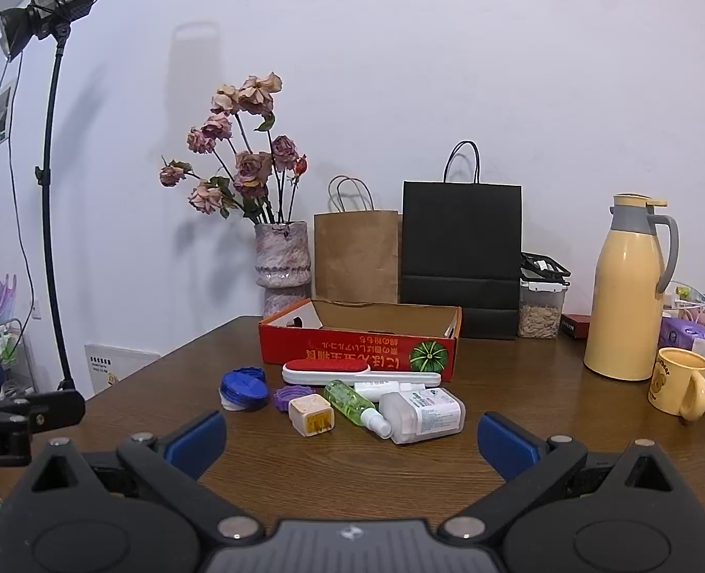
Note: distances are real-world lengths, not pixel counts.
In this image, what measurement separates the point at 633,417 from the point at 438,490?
0.33m

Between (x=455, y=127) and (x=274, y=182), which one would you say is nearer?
(x=455, y=127)

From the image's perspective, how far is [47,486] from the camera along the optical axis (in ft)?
0.19

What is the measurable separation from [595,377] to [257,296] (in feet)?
2.75

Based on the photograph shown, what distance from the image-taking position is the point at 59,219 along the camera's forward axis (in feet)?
3.86

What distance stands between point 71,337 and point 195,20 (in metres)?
1.27

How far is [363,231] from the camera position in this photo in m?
0.88

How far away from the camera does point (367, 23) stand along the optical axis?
2.757 ft

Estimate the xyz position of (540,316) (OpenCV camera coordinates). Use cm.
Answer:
(40.9, 5.9, 76.9)

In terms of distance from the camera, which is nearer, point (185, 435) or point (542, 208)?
point (185, 435)

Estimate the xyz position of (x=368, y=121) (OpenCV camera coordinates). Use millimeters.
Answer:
(39, -408, 889)

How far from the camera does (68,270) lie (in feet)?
3.95

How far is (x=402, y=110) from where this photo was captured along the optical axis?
2.840 ft

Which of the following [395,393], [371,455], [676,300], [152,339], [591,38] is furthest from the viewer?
[152,339]

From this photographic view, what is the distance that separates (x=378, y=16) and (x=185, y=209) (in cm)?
76.0

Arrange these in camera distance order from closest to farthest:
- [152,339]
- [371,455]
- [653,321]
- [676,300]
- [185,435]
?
[185,435] < [371,455] < [653,321] < [676,300] < [152,339]

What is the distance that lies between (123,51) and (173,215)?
69.5cm

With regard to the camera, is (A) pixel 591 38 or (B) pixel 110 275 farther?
(B) pixel 110 275

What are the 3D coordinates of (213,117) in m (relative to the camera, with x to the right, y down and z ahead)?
(-0.284, -0.354, 0.708)

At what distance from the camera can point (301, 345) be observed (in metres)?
0.63

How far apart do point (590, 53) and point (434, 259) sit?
717 millimetres

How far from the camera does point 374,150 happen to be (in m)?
0.90

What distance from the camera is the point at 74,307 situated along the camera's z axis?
1.23m
